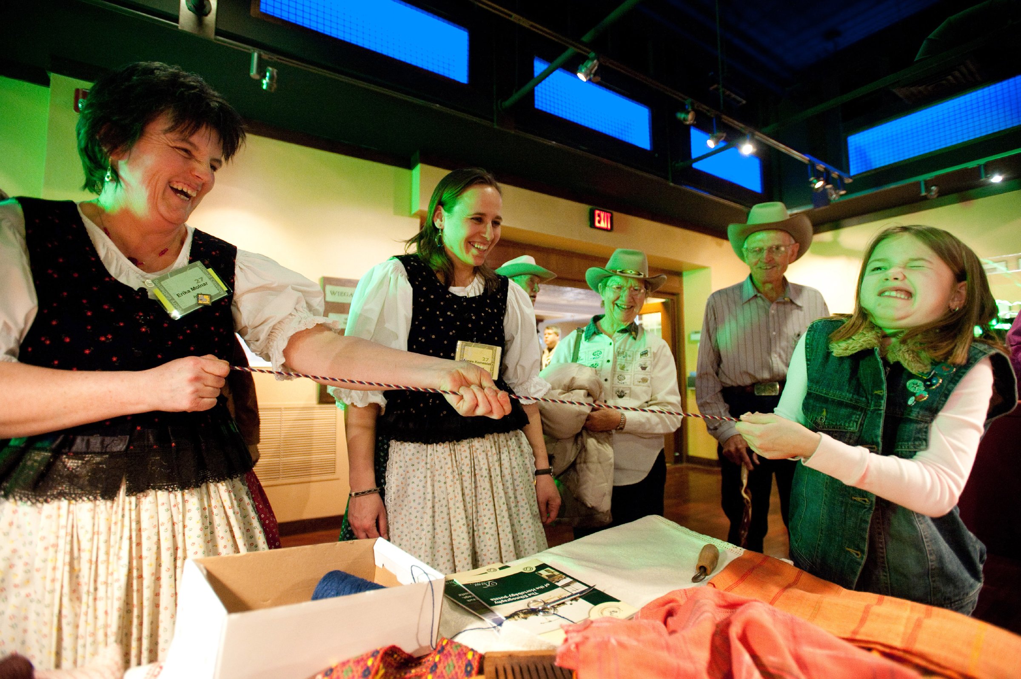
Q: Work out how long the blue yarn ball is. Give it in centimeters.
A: About 7.9 cm.
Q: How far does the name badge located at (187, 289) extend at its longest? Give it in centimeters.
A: About 11.8 cm.
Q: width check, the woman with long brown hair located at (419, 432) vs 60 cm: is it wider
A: Nope.
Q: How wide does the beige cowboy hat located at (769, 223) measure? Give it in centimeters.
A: About 33.1 cm.
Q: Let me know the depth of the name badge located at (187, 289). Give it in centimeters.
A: About 89.0 cm.
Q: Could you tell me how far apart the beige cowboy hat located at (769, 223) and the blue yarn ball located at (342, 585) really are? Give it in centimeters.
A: About 197.0 cm.
